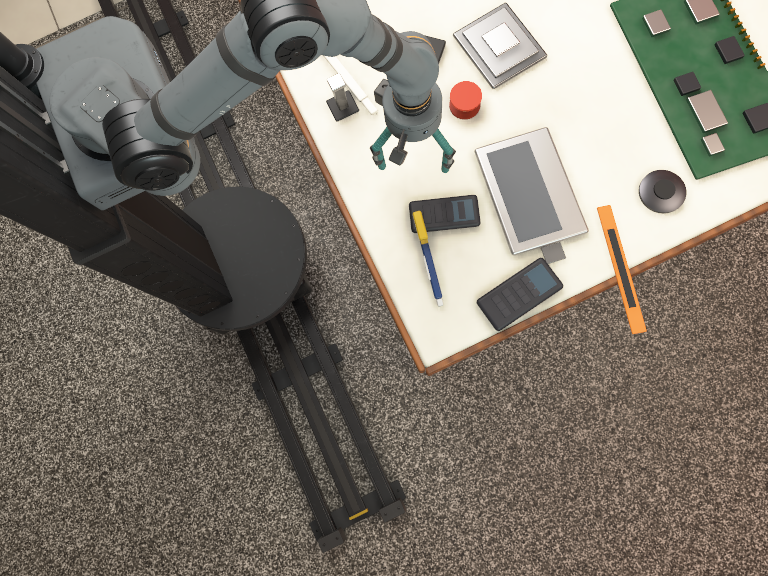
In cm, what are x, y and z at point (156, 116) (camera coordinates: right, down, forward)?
(-30.1, -22.7, 78.1)

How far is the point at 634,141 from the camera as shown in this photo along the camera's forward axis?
120.7cm

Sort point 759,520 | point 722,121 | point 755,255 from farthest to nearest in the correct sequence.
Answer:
point 755,255 → point 759,520 → point 722,121

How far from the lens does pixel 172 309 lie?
1977 mm

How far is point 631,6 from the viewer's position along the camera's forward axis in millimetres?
1261

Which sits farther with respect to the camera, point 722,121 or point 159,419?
point 159,419

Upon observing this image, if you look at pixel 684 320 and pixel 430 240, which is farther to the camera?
pixel 684 320

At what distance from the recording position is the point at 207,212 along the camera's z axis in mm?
1772

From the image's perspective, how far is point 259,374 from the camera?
1.87 m

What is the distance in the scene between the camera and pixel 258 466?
1.85 m

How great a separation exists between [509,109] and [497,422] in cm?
98.4

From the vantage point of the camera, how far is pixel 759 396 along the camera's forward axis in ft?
5.85

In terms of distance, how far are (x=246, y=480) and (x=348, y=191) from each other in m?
1.07

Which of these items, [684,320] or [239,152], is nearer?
[684,320]

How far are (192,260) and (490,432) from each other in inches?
39.93

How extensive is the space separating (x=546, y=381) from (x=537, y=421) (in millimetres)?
126

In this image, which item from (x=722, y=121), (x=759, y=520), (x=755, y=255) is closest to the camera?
(x=722, y=121)

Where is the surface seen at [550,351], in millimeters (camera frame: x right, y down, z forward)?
(523, 199, 1857)

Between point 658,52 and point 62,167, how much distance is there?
1169mm

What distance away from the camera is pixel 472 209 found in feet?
3.88

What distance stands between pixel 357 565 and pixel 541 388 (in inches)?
30.35

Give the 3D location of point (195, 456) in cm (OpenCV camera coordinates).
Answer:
(-59.6, 53.2, 186.9)

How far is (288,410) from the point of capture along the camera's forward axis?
6.162 feet
